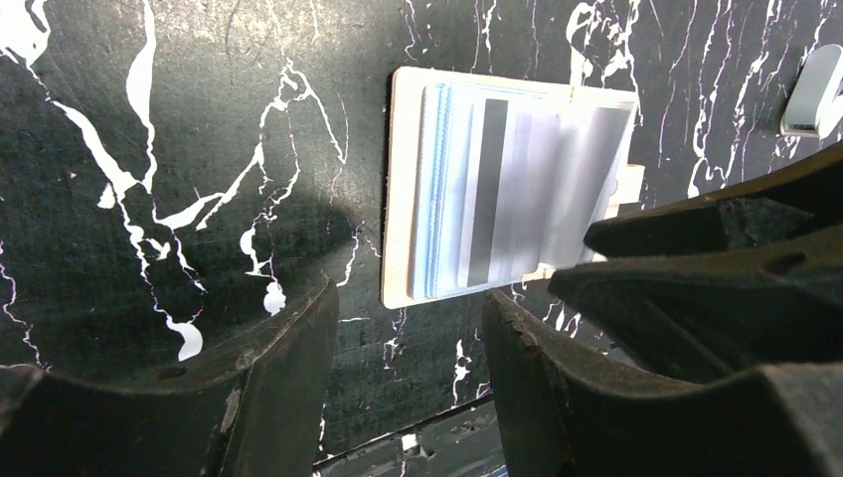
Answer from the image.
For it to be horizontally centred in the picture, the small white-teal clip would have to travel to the left.
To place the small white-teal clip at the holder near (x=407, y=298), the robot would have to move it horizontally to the left in the image.
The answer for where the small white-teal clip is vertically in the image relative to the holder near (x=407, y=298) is up.
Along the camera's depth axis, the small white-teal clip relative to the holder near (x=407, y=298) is farther.
